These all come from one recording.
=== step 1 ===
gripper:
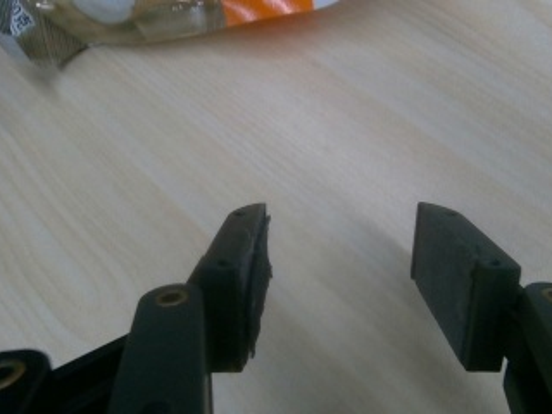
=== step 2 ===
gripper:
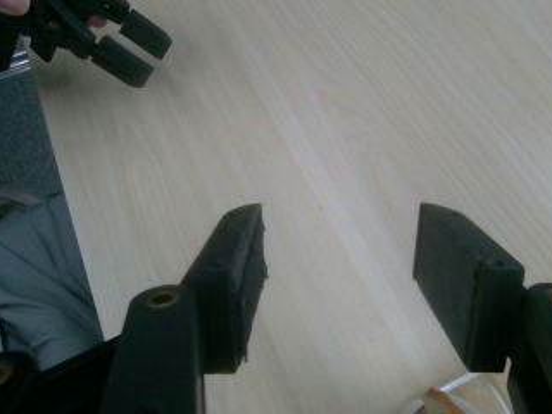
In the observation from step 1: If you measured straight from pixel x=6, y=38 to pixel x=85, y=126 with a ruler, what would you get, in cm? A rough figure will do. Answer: About 5 cm, straight-line.
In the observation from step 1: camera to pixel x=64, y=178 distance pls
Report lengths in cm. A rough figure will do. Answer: Roughly 17 cm from the viewpoint.
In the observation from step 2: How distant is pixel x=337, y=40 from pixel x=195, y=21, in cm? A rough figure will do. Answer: Looks like 15 cm.
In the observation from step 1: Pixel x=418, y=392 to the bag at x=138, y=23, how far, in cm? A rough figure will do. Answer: It's about 18 cm.
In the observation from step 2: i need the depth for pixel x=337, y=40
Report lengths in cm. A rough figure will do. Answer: Somewhere near 38 cm.
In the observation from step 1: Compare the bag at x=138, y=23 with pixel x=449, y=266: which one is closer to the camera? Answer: pixel x=449, y=266
